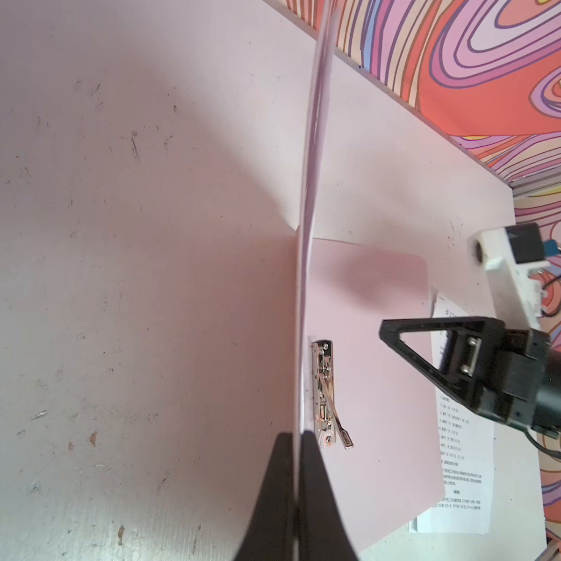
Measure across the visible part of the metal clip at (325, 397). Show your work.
Real size ≈ 9.7 cm
Edges: (314, 341), (334, 437)
Apparent size = √((334 - 314)² + (437 - 341)²) = 98 px
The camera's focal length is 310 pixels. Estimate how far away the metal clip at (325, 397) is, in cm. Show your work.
Distance from the camera = focal length × real size / apparent size = 310 × 9.7 / 98 = 30.7 cm
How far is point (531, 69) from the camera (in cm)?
47.7
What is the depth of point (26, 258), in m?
0.199
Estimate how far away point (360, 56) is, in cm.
45.8
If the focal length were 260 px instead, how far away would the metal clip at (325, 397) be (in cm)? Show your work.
Distance from the camera = focal length × real size / apparent size = 260 × 9.7 / 98 = 25.7 cm
